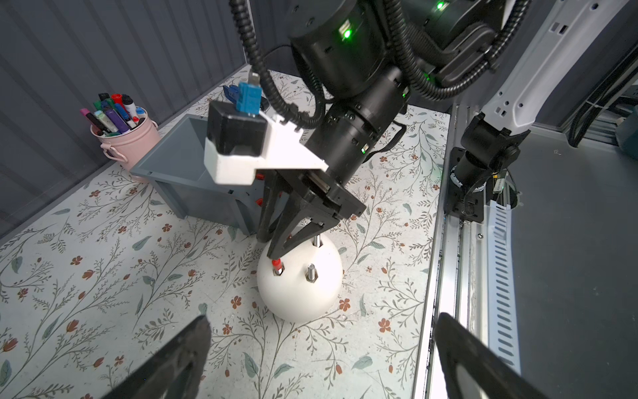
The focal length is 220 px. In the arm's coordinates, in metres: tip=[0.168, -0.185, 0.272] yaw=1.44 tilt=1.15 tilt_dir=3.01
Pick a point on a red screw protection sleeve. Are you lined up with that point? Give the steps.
Red screw protection sleeve: at (276, 265)
Where the gripper would land, going straight down: (318, 372)
Error right in the picture ≈ -0.048 m
Error up in the picture ≈ 0.083 m
Picture right, in the arm's axes = (cos(yaw), sin(yaw)) = (cos(1.44), sin(1.44)) = (0.130, 0.991)
Picture up, in the arm's axes = (-sin(yaw), cos(yaw)) = (-0.991, 0.130)
Move = error right * picture right + error up * picture up = -0.048 * (0.130, 0.991) + 0.083 * (-0.991, 0.130) = (-0.088, -0.037) m
Target = tip + move = (0.168, -0.185) + (-0.088, -0.037) = (0.080, -0.222) m
Distance to move = sqrt((-0.088)^2 + (-0.037)^2) = 0.095 m
Lined up (within 0.02 m)? 0.095 >= 0.02, so no
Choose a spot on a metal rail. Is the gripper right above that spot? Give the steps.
Metal rail: at (462, 242)
Where the gripper would land, going straight down: (318, 372)
Error right in the picture ≈ 0.271 m
Error up in the picture ≈ 0.189 m
Picture right, in the arm's axes = (cos(yaw), sin(yaw)) = (cos(1.44), sin(1.44)) = (0.130, 0.991)
Picture up, in the arm's axes = (-sin(yaw), cos(yaw)) = (-0.991, 0.130)
Move = error right * picture right + error up * picture up = 0.271 * (0.130, 0.991) + 0.189 * (-0.991, 0.130) = (-0.152, 0.293) m
Target = tip + move = (0.168, -0.185) + (-0.152, 0.293) = (0.016, 0.108) m
Distance to move = sqrt((-0.152)^2 + 0.293^2) = 0.330 m
Lined up (within 0.02 m)? 0.330 >= 0.02, so no
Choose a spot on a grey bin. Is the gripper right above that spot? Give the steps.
Grey bin: at (172, 166)
Where the gripper would land, going straight down: (318, 372)
Error right in the picture ≈ -0.273 m
Error up in the picture ≈ 0.287 m
Picture right, in the arm's axes = (cos(yaw), sin(yaw)) = (cos(1.44), sin(1.44)) = (0.130, 0.991)
Picture up, in the arm's axes = (-sin(yaw), cos(yaw)) = (-0.991, 0.130)
Move = error right * picture right + error up * picture up = -0.273 * (0.130, 0.991) + 0.287 * (-0.991, 0.130) = (-0.320, -0.233) m
Target = tip + move = (0.168, -0.185) + (-0.320, -0.233) = (-0.152, -0.418) m
Distance to move = sqrt((-0.320)^2 + (-0.233)^2) = 0.396 m
Lined up (within 0.02 m)? 0.396 >= 0.02, so no
